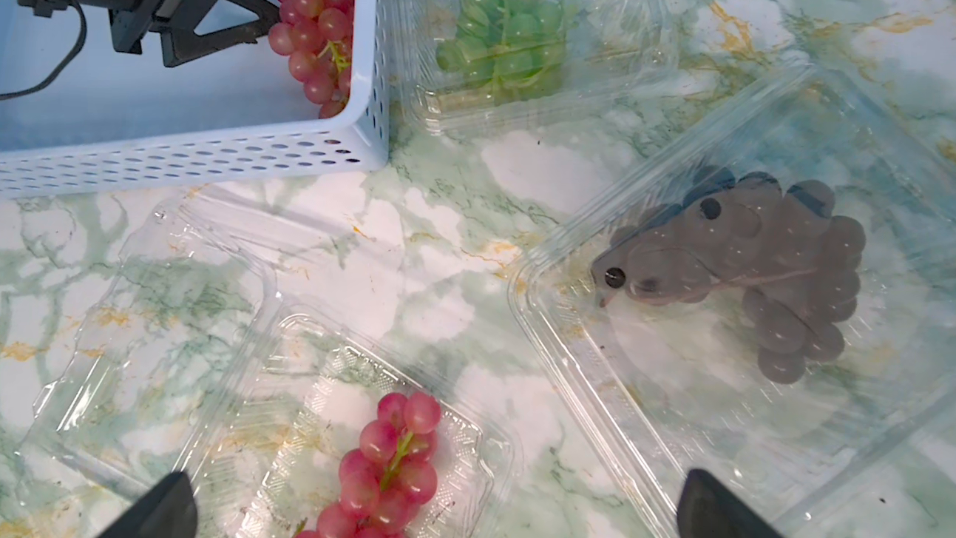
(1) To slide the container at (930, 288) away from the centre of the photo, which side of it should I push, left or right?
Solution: left
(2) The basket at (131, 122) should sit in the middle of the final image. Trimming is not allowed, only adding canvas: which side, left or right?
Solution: left
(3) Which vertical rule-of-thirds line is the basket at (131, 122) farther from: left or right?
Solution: right
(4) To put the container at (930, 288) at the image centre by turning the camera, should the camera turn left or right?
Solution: right
